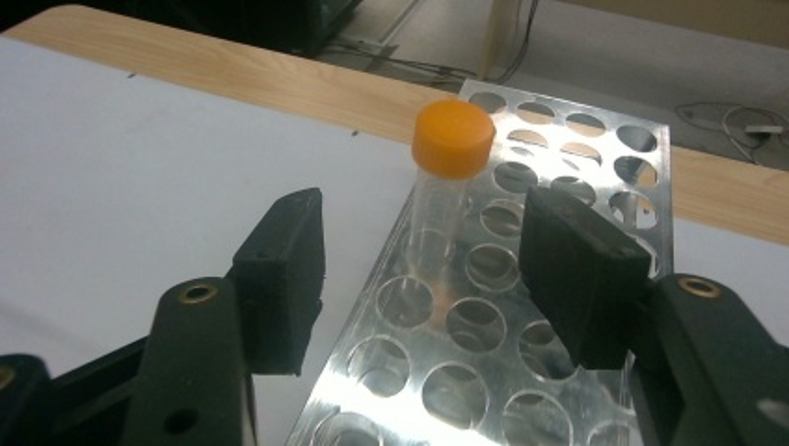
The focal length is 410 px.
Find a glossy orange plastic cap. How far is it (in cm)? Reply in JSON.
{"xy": [456, 131], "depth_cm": 10.4}
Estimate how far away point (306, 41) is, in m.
1.405
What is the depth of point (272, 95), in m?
0.350
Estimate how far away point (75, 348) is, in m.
0.194
